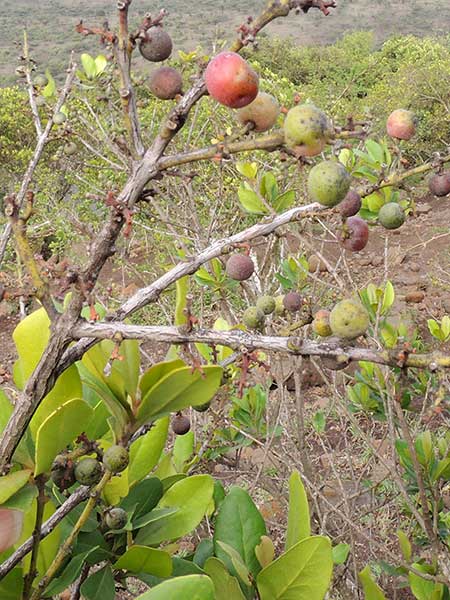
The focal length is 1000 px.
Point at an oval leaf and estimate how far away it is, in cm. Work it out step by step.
Location: (60, 432)
Endpoints: (34, 473), (83, 400)
Size in pixels = √((83 - 34)² + (473 - 400)²) = 88 px
Physical size ≈ 3.8 cm
Depth = focal length × physical size / size in pixels = 1000 × 3.8 / 88 = 43.2 cm
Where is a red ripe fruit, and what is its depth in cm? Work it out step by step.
Location: (231, 80)
Endpoints: (213, 58), (249, 103)
Size in pixels = √((249 - 213)² + (103 - 58)²) = 58 px
Physical size ≈ 2.3 cm
Depth = focal length × physical size / size in pixels = 1000 × 2.3 / 58 = 39.7 cm
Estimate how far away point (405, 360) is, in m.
0.402
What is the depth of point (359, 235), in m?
0.507
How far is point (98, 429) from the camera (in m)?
0.525
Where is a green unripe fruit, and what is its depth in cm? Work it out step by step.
Location: (306, 129)
Endpoints: (301, 104), (310, 155)
Size in pixels = √((310 - 301)² + (155 - 104)²) = 52 px
Physical size ≈ 2.1 cm
Depth = focal length × physical size / size in pixels = 1000 × 2.1 / 52 = 40.4 cm
